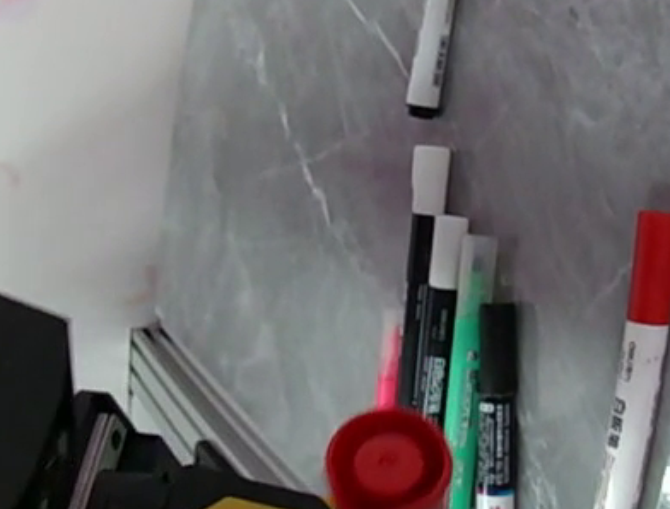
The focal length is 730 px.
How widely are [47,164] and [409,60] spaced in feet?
1.440

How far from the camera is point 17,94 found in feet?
2.049

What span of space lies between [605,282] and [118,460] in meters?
0.181

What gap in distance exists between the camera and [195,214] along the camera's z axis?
1.972 ft

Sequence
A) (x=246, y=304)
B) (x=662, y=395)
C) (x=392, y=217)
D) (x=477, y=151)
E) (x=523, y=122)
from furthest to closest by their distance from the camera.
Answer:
1. (x=246, y=304)
2. (x=392, y=217)
3. (x=477, y=151)
4. (x=523, y=122)
5. (x=662, y=395)

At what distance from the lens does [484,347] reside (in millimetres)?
296

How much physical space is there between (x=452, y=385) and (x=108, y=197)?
491 mm

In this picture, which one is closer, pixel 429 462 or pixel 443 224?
pixel 429 462

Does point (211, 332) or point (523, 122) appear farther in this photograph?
point (211, 332)

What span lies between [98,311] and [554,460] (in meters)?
0.565

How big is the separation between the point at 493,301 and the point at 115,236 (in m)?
0.502

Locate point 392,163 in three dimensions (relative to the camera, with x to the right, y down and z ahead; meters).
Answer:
(0.029, -0.047, 0.370)

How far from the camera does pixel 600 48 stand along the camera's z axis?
0.842ft

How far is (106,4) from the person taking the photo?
2.095ft

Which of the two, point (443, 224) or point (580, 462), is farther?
point (443, 224)

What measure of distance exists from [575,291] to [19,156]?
1.822ft

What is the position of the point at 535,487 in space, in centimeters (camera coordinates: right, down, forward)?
(8.2, 9.9, 28.6)

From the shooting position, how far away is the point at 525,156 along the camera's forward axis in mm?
291

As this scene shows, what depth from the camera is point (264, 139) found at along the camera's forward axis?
0.493 metres

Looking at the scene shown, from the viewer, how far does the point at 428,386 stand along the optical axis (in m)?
0.324

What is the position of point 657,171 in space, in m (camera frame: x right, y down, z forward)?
(0.113, -0.029, 0.237)

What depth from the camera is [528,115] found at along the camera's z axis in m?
0.290

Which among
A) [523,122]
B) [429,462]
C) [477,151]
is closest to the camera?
[429,462]
